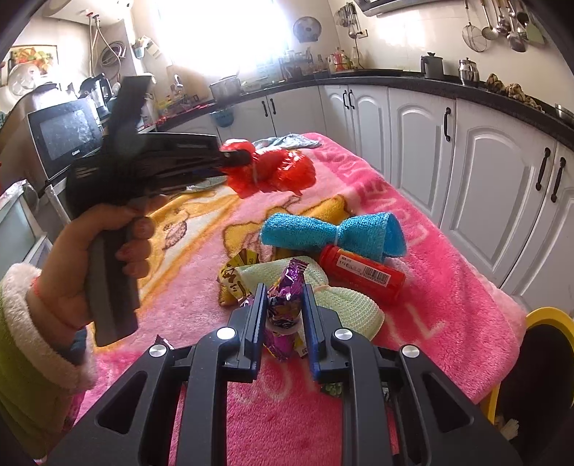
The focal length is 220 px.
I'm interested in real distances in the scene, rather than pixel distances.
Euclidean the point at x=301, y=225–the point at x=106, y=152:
203mm.
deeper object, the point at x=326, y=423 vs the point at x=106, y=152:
The point at x=326, y=423.
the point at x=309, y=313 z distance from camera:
94mm.
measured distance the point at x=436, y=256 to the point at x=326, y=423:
215mm.
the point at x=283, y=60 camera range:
1655mm.
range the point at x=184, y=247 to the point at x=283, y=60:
2131mm.
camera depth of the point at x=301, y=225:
249mm.
